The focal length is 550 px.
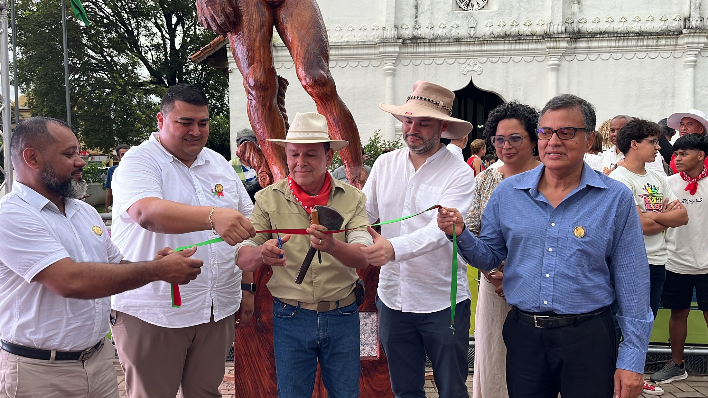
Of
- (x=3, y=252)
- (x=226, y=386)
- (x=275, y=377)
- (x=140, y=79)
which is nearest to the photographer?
(x=3, y=252)

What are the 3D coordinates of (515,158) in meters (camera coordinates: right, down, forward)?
(0.93, -0.23, 3.20)

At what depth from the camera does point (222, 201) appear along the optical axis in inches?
117

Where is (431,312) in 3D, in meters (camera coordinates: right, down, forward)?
(0.40, 0.59, 2.88)

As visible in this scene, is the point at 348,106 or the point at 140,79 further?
the point at 140,79

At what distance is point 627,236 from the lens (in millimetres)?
2316

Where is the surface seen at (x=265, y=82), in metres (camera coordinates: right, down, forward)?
(-0.61, -0.81, 3.84)

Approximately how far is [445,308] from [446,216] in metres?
0.64

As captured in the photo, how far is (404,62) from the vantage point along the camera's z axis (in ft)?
52.1

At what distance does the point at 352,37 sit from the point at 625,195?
1420 cm

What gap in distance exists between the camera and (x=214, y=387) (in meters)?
2.93

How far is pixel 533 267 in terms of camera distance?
241 cm

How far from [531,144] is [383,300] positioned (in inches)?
49.5

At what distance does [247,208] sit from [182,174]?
0.47 m

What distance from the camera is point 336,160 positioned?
1030 cm

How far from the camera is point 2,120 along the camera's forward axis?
7.88 m

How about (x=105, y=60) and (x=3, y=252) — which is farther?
(x=105, y=60)

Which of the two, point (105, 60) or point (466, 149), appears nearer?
point (466, 149)

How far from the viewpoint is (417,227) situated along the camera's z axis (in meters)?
2.93

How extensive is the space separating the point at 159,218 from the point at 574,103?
1.90m

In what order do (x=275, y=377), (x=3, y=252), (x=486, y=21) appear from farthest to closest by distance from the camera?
(x=486, y=21), (x=275, y=377), (x=3, y=252)

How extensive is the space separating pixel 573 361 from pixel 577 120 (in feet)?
3.35

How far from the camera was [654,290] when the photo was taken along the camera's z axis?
443 cm
